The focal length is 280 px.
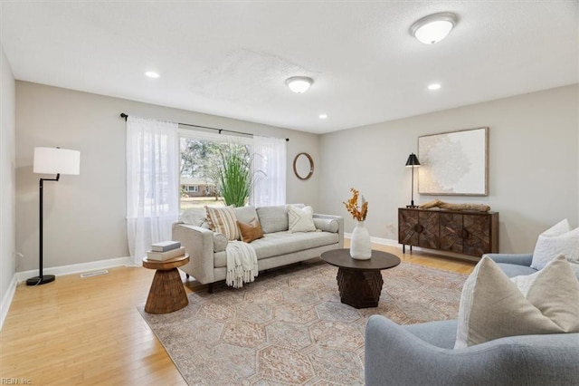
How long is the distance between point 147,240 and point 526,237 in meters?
5.35

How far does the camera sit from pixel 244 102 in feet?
13.6

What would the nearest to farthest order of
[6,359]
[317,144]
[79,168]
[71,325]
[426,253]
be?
[6,359] → [71,325] → [79,168] → [426,253] → [317,144]

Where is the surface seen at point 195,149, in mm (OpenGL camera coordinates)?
(-1608, 738, -4773)

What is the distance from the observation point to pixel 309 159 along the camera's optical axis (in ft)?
21.1

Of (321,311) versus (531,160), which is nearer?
(321,311)

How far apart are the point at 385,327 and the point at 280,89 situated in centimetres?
318

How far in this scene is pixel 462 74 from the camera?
311cm

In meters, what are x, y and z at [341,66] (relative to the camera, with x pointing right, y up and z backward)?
(0.54, 1.32, -2.91)

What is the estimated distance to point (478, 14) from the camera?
6.59 ft

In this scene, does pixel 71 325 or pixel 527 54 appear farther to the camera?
pixel 527 54

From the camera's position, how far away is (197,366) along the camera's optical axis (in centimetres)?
172

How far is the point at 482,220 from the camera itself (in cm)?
380

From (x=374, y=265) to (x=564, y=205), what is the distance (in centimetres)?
292

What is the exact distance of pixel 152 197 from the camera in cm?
414

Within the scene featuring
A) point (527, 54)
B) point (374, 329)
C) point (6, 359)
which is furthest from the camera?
point (527, 54)

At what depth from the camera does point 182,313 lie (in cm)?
244

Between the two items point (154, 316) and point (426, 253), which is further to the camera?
point (426, 253)

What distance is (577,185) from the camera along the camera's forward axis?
342cm

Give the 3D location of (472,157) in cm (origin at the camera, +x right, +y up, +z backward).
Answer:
(278, 54, -422)

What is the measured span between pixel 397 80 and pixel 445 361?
3.18 metres

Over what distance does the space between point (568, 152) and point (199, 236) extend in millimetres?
4561

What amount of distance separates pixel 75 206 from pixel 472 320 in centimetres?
436
